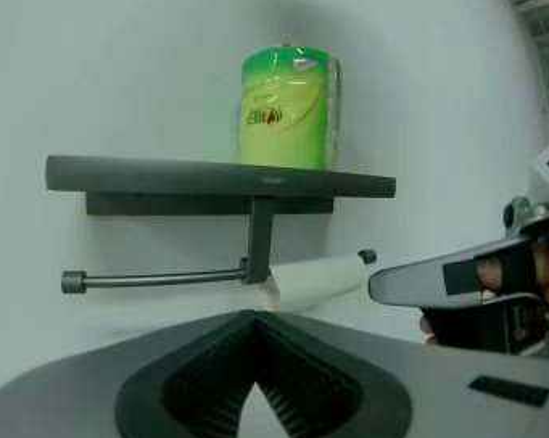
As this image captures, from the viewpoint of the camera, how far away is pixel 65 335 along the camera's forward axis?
189mm

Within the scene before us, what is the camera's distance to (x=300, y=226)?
0.30 metres

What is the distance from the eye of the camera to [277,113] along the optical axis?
0.576 ft

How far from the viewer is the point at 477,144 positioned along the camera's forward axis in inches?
19.97

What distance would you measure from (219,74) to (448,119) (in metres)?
0.47

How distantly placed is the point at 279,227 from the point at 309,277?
8.9cm

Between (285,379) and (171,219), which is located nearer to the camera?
(285,379)

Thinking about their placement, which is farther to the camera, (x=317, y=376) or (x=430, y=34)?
(x=430, y=34)

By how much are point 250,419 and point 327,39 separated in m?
0.55

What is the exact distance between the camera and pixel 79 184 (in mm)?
109

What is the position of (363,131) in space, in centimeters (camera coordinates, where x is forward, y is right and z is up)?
(32.2, 12.6, 12.2)

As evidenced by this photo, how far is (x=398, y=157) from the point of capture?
14.24 inches

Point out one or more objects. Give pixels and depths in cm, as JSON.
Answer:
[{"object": "old roll", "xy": [317, 279], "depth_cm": 21.0}]

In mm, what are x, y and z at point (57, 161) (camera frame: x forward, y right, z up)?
(101, -118, 29)

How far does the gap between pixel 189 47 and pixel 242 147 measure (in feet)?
0.42

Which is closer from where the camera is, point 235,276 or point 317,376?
point 317,376

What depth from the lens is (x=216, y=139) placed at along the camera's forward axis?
0.23 m

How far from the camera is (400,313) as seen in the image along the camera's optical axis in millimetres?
427
